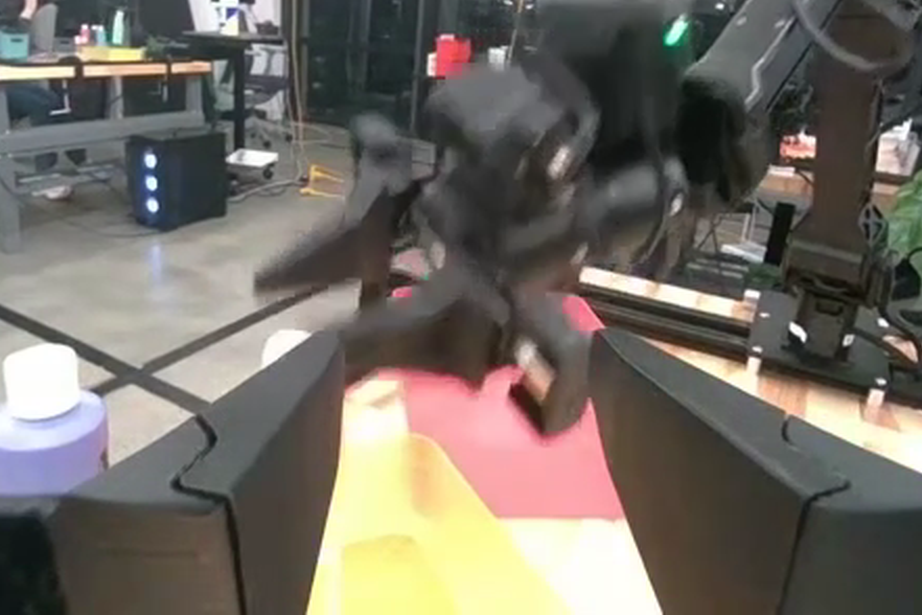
hmm, the white cap at (42, 385)... left of my hand or right?
Left
How far do I need to slide sideways to line up with the blue-purple bottle, in cm?
16.5 centimetres left
i need the depth for the white cap at (42, 385)
(Unit: cm)
28.3 centimetres
Determine the vertical component, in the gripper camera image, of the white cap at (42, 385)'s offset from the gripper's pointing line. (Unit: cm)
9.7 centimetres down
